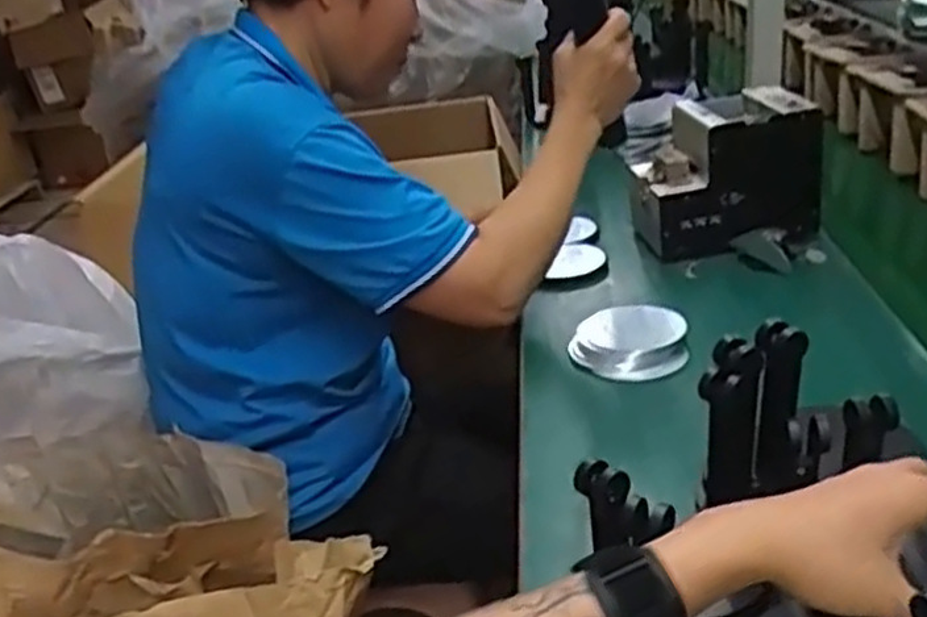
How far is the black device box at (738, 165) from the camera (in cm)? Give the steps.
Endpoints: (630, 173), (822, 173)
Actual span ≈ 21.7 cm
Span in pixels = 822 - 630 = 192 px
Focal length ≈ 930 px
Depth = focal length · actual span / span in pixels = 930 · 21.7 / 192 = 105.1 cm
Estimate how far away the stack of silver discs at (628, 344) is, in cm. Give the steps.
Endpoints: (567, 350), (689, 350)
Actual span ≈ 11.3 cm
Span in pixels = 689 - 567 = 122 px
Depth = focal length · actual span / span in pixels = 930 · 11.3 / 122 = 86.1 cm
